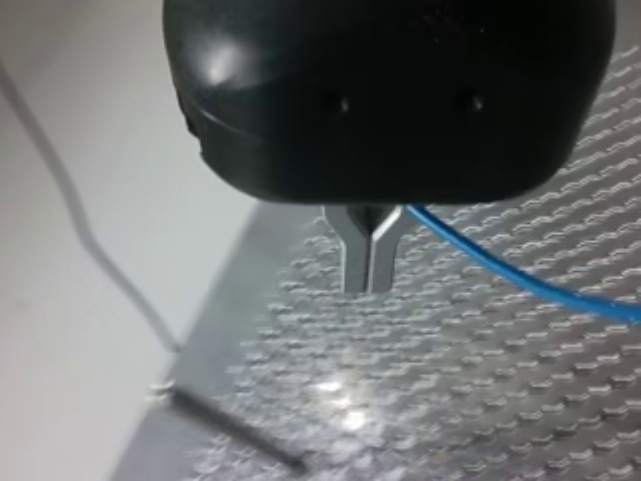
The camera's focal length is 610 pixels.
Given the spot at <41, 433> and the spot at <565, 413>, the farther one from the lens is the spot at <41, 433>.
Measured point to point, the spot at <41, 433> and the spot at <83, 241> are 0.16 meters apart.
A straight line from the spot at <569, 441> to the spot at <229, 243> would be 0.27 meters long.
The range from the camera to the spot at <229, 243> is 0.47 meters.
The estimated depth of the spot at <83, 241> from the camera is 0.51 meters.
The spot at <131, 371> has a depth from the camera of 0.44 meters.
